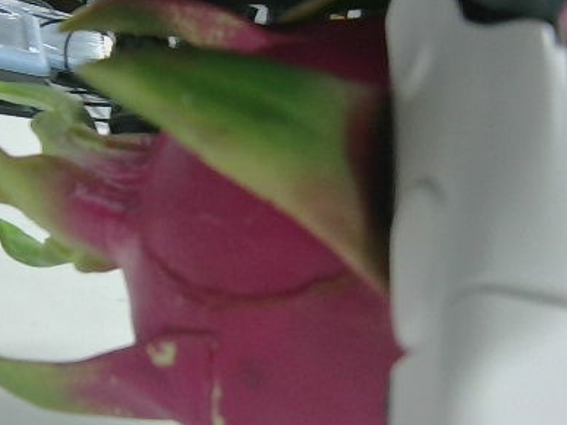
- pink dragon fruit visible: YES
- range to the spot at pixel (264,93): 8.7 centimetres
